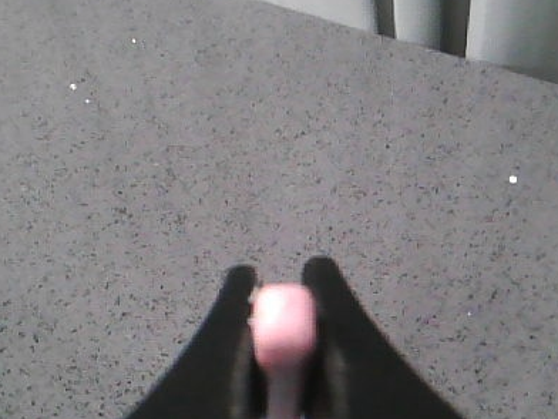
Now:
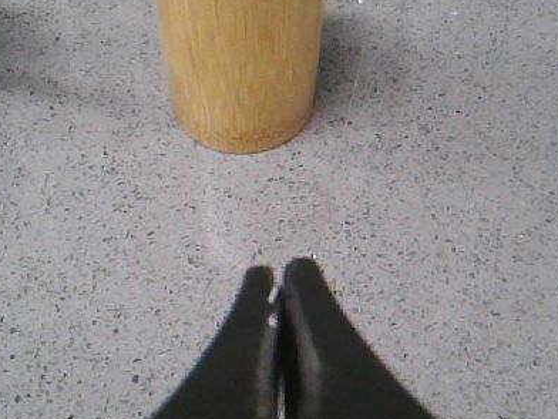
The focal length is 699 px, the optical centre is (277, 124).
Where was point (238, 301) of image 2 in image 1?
on the gripper
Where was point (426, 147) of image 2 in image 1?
out of view
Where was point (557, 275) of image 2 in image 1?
out of view
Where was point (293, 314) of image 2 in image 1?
on the gripper
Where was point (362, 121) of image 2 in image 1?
out of view
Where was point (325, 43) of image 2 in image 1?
out of view
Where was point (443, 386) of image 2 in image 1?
out of view
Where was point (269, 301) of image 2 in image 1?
on the gripper
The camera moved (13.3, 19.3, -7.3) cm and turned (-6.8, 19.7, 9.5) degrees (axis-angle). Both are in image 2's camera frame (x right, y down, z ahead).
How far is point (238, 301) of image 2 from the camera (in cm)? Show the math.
Match in image 1: it moves with the camera, so can't triangulate
Estimated depth ≈ 9.9 cm
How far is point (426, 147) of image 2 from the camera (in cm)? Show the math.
Match in image 1: out of view, so can't triangulate
Estimated depth ≈ 37.3 cm
